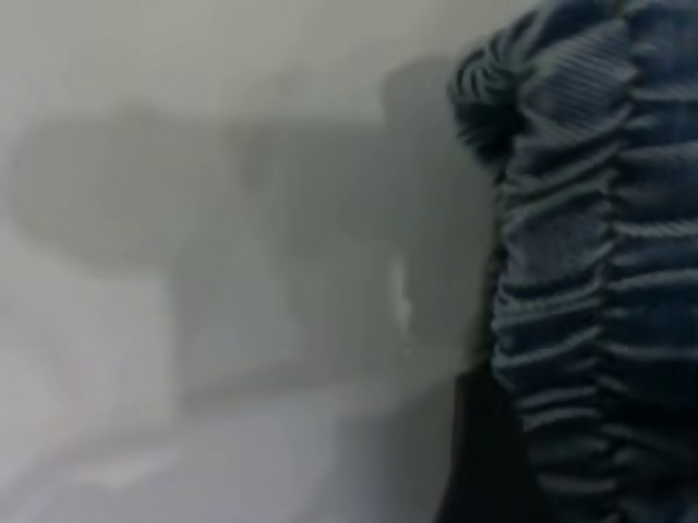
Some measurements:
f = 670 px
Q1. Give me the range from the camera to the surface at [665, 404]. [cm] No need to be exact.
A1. That's 12 cm.

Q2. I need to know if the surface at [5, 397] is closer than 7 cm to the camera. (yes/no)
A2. no

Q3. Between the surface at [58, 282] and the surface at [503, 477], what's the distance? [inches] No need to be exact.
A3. Best guess: 4 in.

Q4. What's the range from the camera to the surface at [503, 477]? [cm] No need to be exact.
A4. 9 cm, roughly.

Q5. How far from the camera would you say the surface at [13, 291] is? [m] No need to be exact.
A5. Approximately 0.13 m.

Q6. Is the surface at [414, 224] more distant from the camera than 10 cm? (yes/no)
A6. yes

